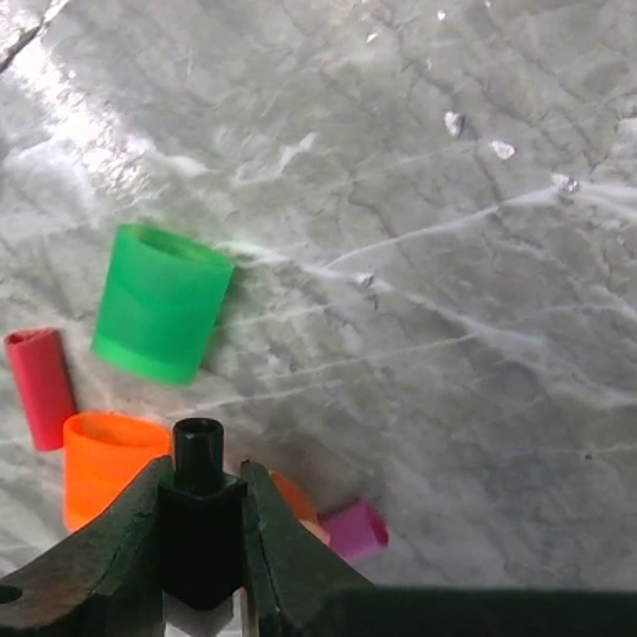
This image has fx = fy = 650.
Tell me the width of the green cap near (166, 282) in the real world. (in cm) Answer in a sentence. The span of the green cap near (166, 282) from edge to edge is 2.5 centimetres.
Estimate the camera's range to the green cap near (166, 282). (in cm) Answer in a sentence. In this image, the depth of the green cap near (166, 282) is roughly 13.9 centimetres.
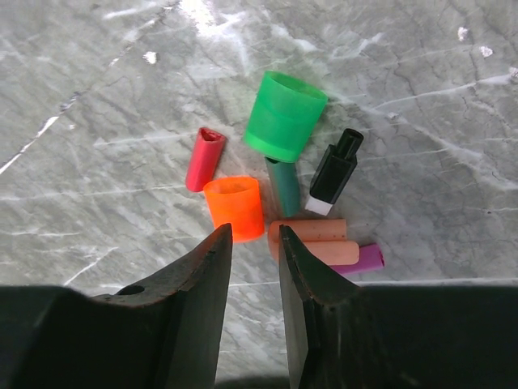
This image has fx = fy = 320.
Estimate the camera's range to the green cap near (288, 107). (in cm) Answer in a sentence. In this image, the depth of the green cap near (288, 107) is roughly 12.3 centimetres.
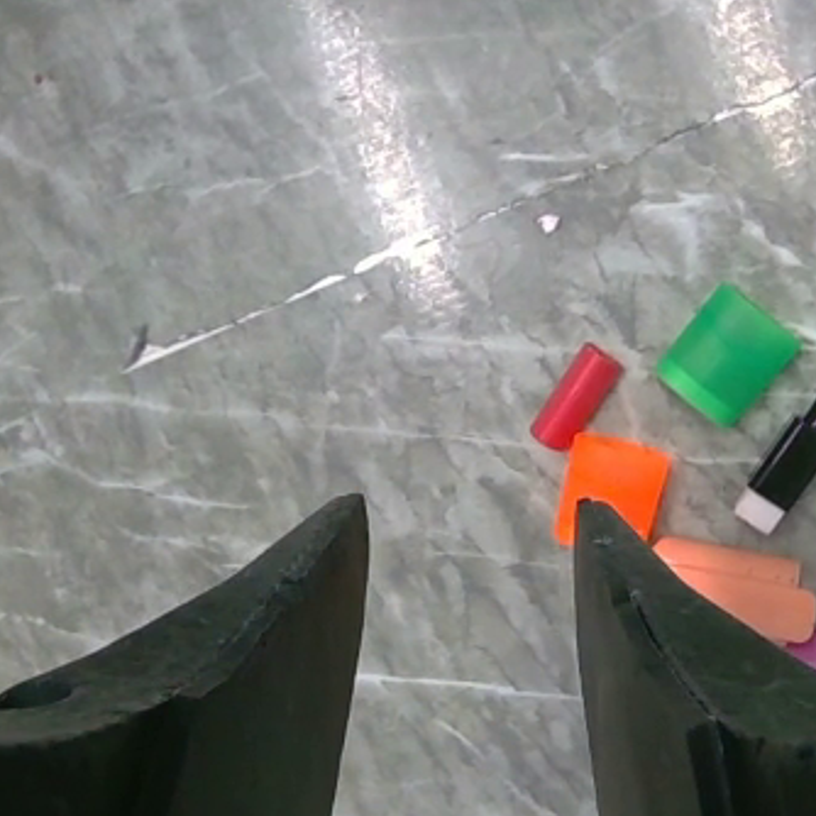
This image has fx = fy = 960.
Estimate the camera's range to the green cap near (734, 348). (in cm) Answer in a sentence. In this image, the depth of the green cap near (734, 348) is roughly 25.0 centimetres.
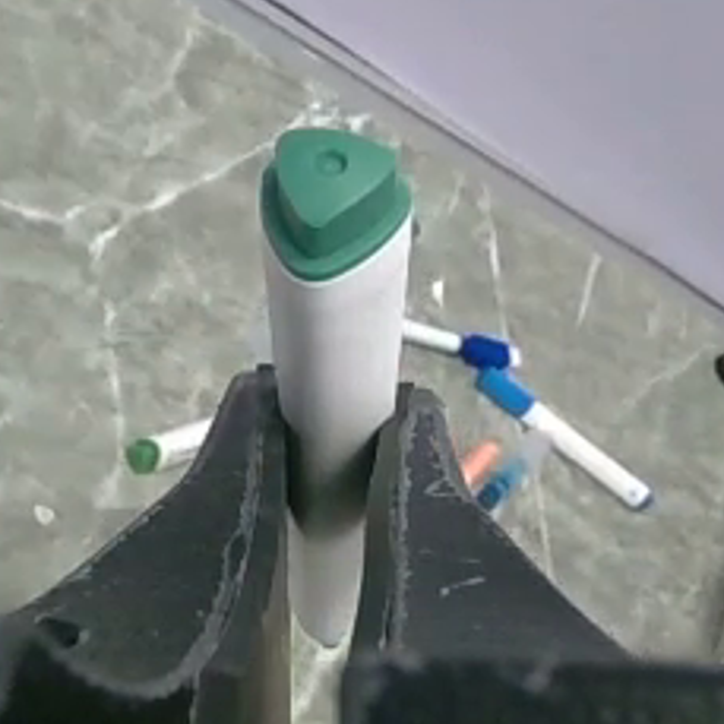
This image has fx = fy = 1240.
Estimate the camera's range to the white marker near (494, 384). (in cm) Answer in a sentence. In this image, the depth of the white marker near (494, 384) is roughly 61.3 centimetres.
